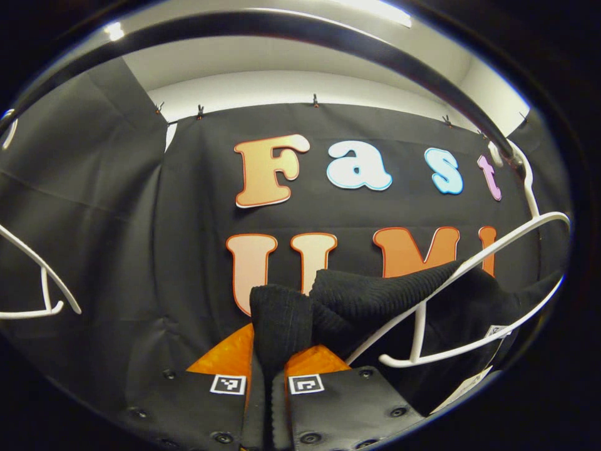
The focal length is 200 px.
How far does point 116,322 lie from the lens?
1.086 ft

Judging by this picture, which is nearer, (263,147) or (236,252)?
(236,252)

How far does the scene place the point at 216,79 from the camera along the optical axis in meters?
1.050

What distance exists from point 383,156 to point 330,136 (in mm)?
227

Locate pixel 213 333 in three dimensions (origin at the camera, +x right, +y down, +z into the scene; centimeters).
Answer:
(-29.3, 44.1, 56.6)

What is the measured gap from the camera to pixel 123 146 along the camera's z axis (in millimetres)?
432

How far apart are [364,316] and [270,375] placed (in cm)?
6.6

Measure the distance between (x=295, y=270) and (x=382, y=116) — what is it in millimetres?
821

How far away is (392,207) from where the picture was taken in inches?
23.85

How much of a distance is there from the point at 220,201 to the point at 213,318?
47.2 cm

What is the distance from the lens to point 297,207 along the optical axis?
619 millimetres

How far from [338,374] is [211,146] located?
0.884 metres

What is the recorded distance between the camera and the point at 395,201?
24.13 inches

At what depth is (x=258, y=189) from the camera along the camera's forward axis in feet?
2.112

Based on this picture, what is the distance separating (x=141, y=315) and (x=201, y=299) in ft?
0.773

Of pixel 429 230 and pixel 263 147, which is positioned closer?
pixel 429 230

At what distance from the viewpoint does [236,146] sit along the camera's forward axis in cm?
71.2

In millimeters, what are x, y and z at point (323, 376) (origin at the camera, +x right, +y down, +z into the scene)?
(14, 75, 64)

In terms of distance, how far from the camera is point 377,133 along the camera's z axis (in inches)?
27.90

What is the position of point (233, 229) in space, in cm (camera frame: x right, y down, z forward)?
(-21.6, 1.5, 61.9)

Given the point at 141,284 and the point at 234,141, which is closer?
the point at 141,284
